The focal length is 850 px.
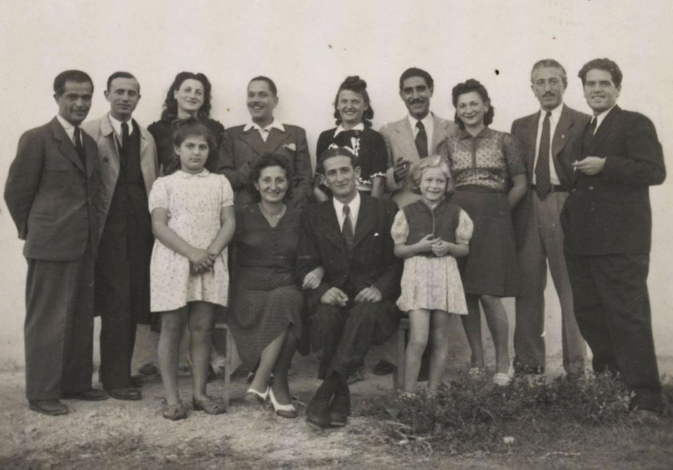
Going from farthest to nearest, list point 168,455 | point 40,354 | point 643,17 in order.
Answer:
point 643,17 → point 40,354 → point 168,455

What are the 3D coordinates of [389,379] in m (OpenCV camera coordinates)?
(0.36, 0.98, 5.70)

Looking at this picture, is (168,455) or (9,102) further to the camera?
(9,102)

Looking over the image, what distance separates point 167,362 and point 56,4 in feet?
9.75

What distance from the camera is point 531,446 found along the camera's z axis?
4.04 metres

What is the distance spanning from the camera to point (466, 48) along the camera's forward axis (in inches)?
239

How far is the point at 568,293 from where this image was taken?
5.66 m

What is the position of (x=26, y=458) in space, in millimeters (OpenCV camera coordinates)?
(-1475, 1065, 4027)

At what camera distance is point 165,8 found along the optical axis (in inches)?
243

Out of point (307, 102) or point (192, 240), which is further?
point (307, 102)

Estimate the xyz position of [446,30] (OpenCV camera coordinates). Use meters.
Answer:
(0.79, -1.47, 6.07)

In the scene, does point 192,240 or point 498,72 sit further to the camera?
point 498,72

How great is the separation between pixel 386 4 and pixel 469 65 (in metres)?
0.75

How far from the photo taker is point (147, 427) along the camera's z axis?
4500mm

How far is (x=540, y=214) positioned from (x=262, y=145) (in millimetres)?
1886

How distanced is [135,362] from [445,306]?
2.55 m

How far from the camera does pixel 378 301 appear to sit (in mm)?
4742

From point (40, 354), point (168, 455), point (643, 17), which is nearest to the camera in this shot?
point (168, 455)

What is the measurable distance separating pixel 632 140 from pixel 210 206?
91.8 inches

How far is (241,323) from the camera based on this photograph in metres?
4.88

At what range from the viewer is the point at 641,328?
14.5 feet

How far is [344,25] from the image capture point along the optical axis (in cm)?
613

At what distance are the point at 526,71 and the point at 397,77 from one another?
35.9 inches
